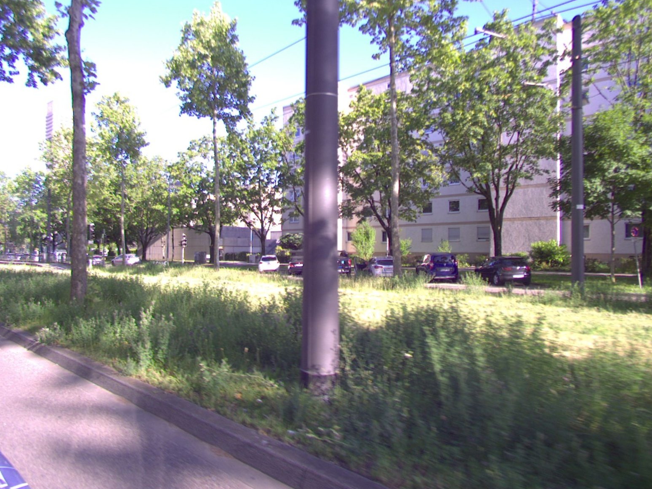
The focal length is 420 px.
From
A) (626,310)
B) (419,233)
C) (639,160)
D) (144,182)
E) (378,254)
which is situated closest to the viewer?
(626,310)

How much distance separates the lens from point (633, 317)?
29.5 ft

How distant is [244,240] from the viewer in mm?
71857

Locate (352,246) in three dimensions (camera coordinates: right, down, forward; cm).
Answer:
(310, 27, 4933)

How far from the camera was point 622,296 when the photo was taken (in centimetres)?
1062

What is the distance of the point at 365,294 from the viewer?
1373cm

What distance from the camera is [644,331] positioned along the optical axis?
23.8 ft

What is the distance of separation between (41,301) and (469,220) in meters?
38.4

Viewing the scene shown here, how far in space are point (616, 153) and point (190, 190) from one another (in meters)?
42.2

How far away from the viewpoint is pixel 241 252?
6646 centimetres

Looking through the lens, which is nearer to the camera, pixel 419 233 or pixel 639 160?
pixel 639 160

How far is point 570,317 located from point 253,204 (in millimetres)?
39986

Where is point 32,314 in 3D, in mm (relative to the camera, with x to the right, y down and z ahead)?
(-5196, 1206, 7339)

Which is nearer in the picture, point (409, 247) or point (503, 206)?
point (503, 206)

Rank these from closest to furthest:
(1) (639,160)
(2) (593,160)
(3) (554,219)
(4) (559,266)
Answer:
(1) (639,160) → (2) (593,160) → (4) (559,266) → (3) (554,219)

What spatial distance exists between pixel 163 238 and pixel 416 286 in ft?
224

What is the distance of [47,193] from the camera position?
49.7 metres

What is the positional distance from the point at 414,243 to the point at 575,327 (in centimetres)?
3725

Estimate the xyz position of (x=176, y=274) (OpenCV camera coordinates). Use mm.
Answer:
(-8236, 1602, 22889)

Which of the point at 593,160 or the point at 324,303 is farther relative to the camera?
the point at 593,160

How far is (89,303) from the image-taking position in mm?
7928

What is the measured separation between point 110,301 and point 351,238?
36379mm

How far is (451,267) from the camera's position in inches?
923
